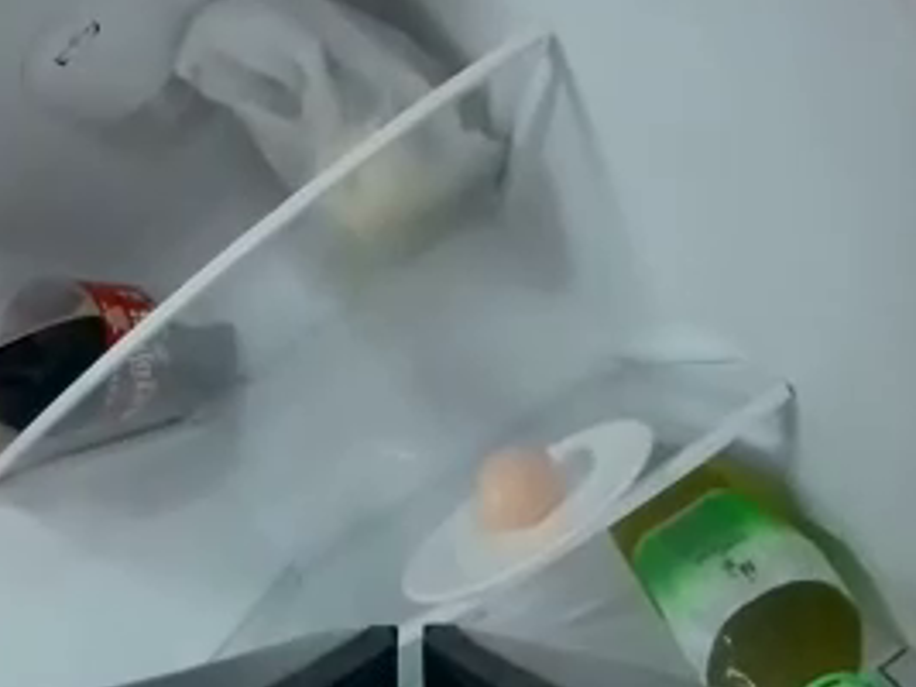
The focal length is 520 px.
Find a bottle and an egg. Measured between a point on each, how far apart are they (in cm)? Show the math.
Bottle: pixel (749, 595), depth ≈ 20.8 cm
Egg: pixel (519, 482), depth ≈ 25.2 cm
Gap across the image ≈ 11.6 cm
Depth gap = 25.2 − 20.8 = 4.4 cm
Total distance = √(gap across the image² + depth gap²) = √(11.6² + 4.4²) = 12.4 cm
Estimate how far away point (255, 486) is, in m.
0.541
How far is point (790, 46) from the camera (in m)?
0.103
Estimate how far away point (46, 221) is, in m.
0.406
